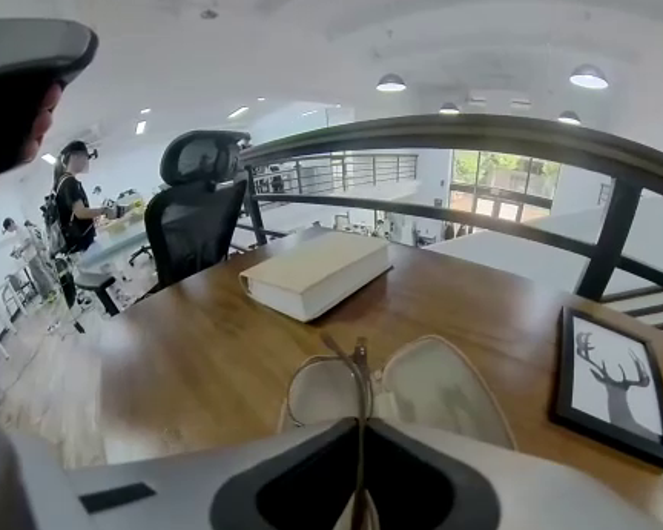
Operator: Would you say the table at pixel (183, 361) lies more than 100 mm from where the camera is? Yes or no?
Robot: Yes
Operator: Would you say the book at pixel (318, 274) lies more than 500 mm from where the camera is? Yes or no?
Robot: No
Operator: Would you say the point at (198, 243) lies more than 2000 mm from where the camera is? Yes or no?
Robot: No
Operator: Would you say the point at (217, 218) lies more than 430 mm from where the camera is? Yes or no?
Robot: Yes
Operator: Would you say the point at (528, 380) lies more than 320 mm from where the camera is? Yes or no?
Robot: No
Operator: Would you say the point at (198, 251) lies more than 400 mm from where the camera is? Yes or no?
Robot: Yes
